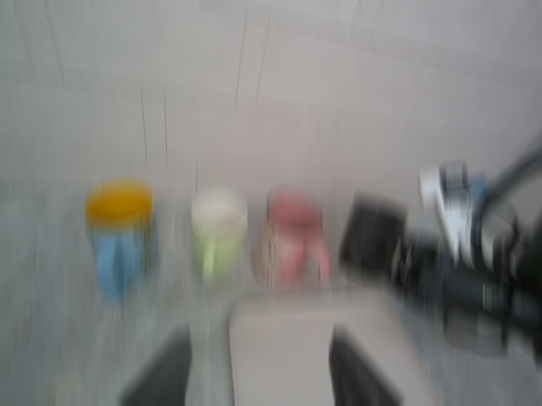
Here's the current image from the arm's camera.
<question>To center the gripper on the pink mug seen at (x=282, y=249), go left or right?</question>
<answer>right</answer>
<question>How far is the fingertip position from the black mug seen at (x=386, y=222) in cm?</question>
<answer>32.1</answer>
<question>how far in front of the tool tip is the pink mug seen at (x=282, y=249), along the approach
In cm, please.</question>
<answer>23.7</answer>
